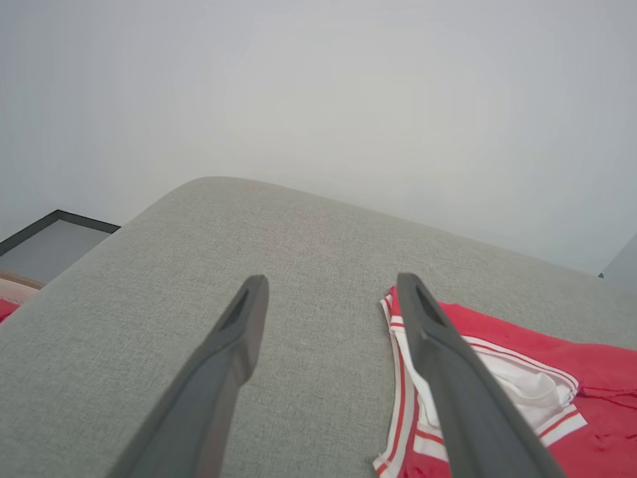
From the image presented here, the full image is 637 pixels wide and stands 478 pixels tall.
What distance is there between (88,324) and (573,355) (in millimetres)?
433

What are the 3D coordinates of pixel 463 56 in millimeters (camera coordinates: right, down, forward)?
(250, -315, 532)

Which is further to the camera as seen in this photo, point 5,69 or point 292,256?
point 5,69

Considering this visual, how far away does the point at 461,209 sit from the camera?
698 mm

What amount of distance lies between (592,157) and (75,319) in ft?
2.746

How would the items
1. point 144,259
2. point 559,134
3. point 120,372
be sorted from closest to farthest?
1. point 120,372
2. point 144,259
3. point 559,134

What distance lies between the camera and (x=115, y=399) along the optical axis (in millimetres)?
230

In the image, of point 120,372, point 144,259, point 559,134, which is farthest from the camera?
point 559,134

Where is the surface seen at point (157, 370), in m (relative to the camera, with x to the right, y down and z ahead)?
(-0.119, 0.098, 0.249)

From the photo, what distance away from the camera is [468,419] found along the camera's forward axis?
0.199ft

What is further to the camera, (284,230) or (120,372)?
(284,230)

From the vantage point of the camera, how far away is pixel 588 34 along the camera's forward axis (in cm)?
47.3

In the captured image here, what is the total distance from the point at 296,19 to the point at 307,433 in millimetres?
599

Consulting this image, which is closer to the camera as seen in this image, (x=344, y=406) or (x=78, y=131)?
(x=344, y=406)

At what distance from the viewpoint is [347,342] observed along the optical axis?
11.35 inches

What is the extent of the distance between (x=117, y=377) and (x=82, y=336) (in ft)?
0.166

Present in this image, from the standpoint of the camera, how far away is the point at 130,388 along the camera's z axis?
0.780ft

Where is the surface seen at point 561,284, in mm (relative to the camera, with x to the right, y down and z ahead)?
(310, 58, 395)

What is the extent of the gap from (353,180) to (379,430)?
53.1cm

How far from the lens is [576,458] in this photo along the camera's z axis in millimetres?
227

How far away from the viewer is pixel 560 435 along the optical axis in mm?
237

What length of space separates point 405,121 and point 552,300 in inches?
15.85

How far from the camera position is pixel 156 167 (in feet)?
2.488
